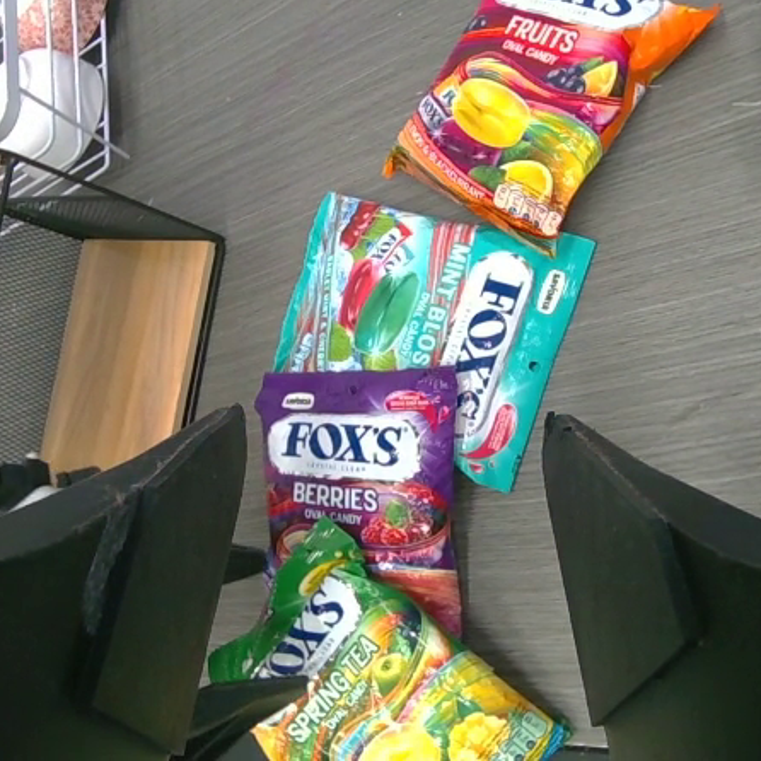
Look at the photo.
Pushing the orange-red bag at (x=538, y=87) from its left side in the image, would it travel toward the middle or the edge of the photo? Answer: the edge
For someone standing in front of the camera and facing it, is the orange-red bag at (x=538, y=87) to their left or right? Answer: left
